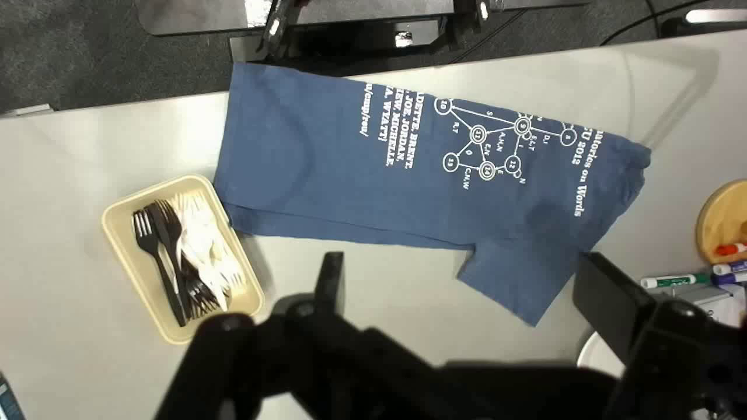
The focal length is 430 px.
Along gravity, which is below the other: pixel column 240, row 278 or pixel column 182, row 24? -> pixel column 240, row 278
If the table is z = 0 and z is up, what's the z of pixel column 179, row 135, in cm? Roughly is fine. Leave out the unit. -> 0
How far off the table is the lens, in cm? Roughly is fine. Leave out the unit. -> 64
